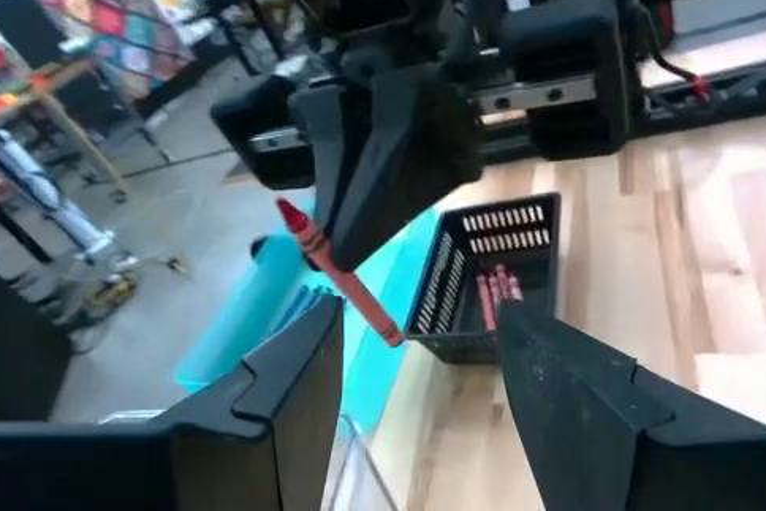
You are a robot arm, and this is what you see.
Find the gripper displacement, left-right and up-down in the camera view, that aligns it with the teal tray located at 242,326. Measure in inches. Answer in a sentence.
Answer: The alignment correction needed for the teal tray located at 242,326 in the gripper's frame is 5.8 inches left and 8.4 inches down.
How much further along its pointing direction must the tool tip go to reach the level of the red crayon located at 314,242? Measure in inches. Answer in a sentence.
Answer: Projected onto the approach axis, the distance from the fingertips to the red crayon located at 314,242 comes to 2.8 inches.
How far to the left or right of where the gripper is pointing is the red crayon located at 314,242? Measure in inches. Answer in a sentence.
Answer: The side-to-side move that centers the gripper on the red crayon located at 314,242 is 1.3 inches left.
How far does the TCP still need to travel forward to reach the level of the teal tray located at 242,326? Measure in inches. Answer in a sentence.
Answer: The along-axis distance from the fingertips to the teal tray located at 242,326 works out to 14.2 inches.
